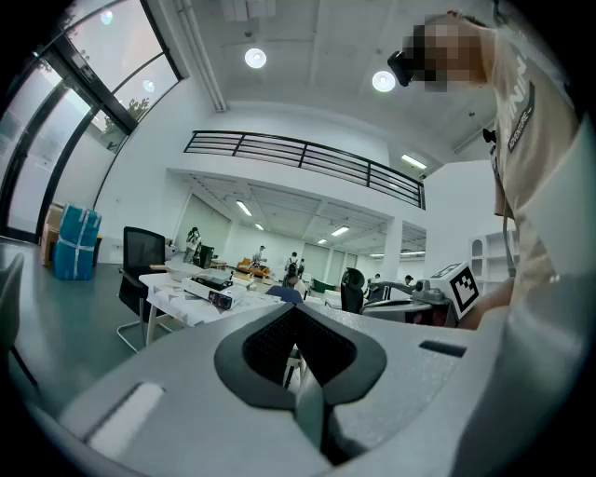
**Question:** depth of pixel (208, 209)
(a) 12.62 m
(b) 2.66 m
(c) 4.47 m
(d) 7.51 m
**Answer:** c

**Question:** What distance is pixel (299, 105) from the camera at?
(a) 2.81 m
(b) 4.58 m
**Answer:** a

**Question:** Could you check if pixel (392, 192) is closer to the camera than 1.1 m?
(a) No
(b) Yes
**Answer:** a

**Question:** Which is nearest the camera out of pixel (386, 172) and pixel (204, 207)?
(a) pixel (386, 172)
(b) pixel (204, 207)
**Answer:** a

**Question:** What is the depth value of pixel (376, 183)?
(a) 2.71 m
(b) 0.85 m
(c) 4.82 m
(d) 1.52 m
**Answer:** a

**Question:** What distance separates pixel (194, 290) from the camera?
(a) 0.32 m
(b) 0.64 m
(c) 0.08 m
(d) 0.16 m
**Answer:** b

